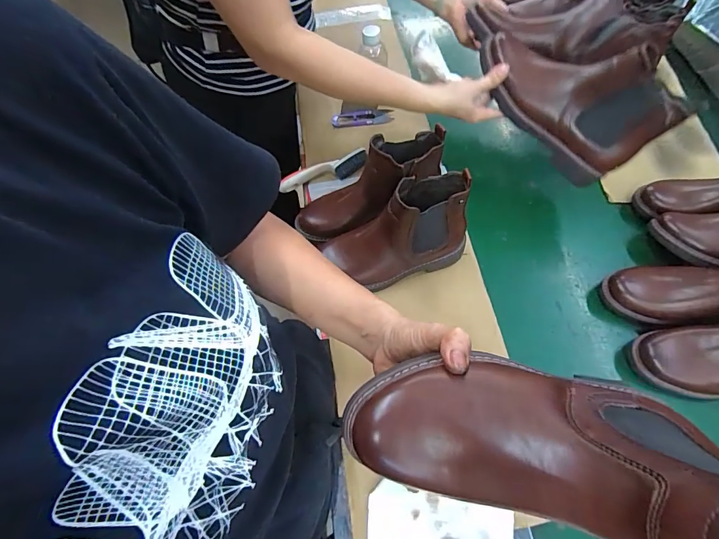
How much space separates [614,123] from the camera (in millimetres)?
546

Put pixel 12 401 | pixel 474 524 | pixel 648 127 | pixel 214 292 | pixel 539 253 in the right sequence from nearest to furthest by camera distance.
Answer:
pixel 12 401, pixel 214 292, pixel 474 524, pixel 648 127, pixel 539 253

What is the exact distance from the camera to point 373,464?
0.903 ft

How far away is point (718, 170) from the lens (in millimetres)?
698

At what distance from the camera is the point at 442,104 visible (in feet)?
1.89

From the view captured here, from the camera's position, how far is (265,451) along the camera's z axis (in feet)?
1.03

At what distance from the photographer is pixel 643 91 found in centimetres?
51.0

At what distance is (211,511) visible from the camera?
0.25 meters

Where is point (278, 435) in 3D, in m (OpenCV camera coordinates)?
(-0.067, 0.138, 0.332)

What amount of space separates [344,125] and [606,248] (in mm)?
522

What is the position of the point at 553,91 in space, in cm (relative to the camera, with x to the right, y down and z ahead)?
(30.6, -28.0, 60.4)

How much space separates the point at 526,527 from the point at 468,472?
0.907 feet

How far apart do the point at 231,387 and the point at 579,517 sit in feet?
0.73

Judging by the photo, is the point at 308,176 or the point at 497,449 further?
the point at 308,176

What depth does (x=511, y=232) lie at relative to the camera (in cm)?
68.7

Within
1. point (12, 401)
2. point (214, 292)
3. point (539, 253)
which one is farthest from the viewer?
point (539, 253)

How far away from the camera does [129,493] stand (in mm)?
211

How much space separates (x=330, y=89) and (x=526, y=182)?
0.41 metres

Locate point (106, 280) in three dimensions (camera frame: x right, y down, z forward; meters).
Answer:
(-0.127, 0.005, 0.203)

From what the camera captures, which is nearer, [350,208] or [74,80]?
[74,80]

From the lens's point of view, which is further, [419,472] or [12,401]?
[419,472]

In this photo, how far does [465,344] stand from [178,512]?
208mm

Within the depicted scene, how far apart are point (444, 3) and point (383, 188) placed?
41.7 centimetres
